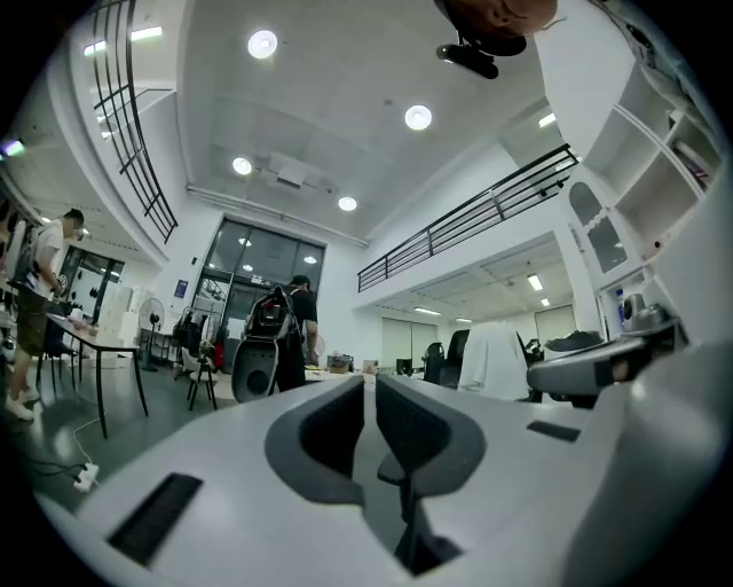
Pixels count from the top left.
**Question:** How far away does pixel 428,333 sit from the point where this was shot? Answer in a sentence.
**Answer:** The estimated depth of pixel 428,333 from the camera is 21.9 ft.

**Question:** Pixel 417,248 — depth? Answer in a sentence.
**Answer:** Relative to the camera, pixel 417,248 sits at a depth of 13.0 ft.

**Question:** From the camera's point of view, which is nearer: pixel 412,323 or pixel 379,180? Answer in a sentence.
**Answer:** Of pixel 412,323 and pixel 379,180, the one in front from the camera's view is pixel 379,180.

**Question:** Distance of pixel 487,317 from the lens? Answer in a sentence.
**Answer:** The camera's distance to pixel 487,317 comes out to 17.9 ft.

